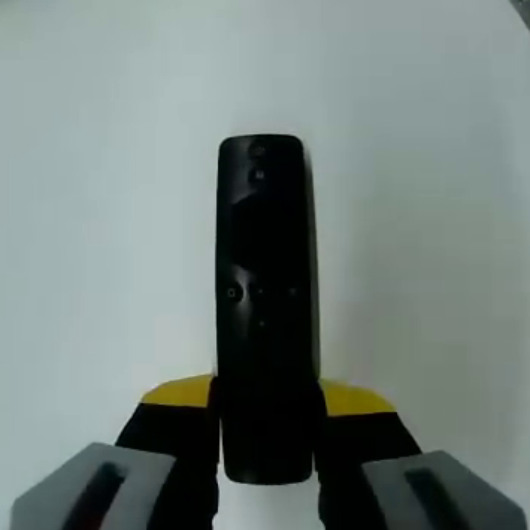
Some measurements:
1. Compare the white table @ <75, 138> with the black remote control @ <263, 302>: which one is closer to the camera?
black remote control
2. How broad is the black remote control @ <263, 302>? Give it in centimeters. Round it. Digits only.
4
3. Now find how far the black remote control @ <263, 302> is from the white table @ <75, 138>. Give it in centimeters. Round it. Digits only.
15
